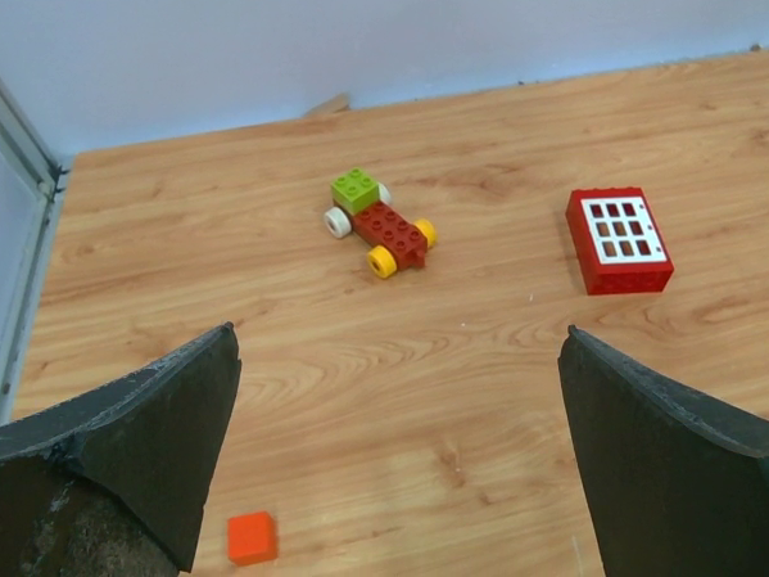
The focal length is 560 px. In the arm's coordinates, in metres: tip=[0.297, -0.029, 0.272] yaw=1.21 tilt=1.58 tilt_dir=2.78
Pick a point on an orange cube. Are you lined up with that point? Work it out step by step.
Orange cube: at (252, 528)
Spot straight below the gripper: (423, 564)
Error right in the picture ≈ -0.107 m
Error up in the picture ≈ 0.014 m
Picture right, in the arm's axes = (cos(yaw), sin(yaw)) = (cos(1.21), sin(1.21)) = (0.353, 0.936)
Picture up, in the arm's axes = (-sin(yaw), cos(yaw)) = (-0.936, 0.353)
Move = error right × picture right + error up × picture up = -0.107 × (0.353, 0.936) + 0.014 × (-0.936, 0.353) = (-0.051, -0.095) m
New position = tip + move = (0.297, -0.029) + (-0.051, -0.095) = (0.246, -0.124) m
Distance to move = √((-0.051)² + (-0.095)²) = 0.108 m
Lined up (within 0.02 m)? 0.108 ≥ 0.02, so no
